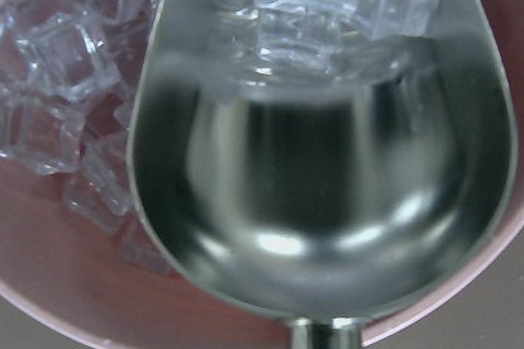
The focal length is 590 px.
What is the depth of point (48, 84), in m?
0.208
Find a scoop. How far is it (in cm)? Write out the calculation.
Location: (318, 204)
Opposite edges: (158, 245), (496, 221)
Apparent span = √((496 − 158)² + (245 − 221)²) = 339 px
Real span ≈ 9.0 cm
Depth = focal length × real span ÷ apparent span = 590 × 9.0 ÷ 339 = 15.7 cm
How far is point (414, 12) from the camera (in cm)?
17.1
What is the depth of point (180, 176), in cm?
16.1
